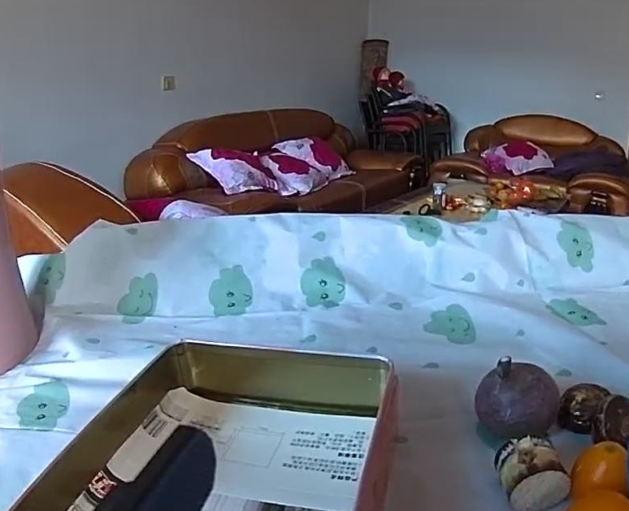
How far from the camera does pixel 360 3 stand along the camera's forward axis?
451.8cm

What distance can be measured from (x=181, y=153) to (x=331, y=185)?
93.1 cm

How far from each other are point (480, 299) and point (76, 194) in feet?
4.036

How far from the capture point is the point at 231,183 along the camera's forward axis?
2.545m

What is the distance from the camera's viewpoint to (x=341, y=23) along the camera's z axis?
4.307m

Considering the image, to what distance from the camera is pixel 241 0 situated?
3265 mm

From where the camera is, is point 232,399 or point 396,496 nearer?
point 396,496

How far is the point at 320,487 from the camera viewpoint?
0.244m

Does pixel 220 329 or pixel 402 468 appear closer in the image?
pixel 402 468

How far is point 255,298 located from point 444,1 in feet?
15.243

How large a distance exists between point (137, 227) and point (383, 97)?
4.110 m

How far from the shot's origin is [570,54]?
12.208 feet

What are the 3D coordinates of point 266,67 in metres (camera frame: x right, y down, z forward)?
(-0.408, -1.428, 3.610)

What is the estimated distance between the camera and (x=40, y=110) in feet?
7.261

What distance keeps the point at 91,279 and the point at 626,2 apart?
15.182 feet

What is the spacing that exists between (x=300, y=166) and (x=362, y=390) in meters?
2.835

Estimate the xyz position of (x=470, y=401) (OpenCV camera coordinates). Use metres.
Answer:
(0.101, 0.097, 0.308)

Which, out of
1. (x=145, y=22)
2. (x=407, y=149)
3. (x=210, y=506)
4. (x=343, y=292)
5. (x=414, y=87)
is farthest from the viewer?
(x=414, y=87)

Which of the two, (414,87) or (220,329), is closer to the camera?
(220,329)

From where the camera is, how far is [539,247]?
49.7 cm

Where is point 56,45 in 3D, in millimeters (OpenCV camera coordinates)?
(-1411, -1097, 2205)

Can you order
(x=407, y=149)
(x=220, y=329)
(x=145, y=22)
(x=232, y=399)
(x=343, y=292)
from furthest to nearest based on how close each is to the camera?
(x=407, y=149), (x=145, y=22), (x=343, y=292), (x=220, y=329), (x=232, y=399)

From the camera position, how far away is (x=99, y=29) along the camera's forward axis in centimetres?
240.6
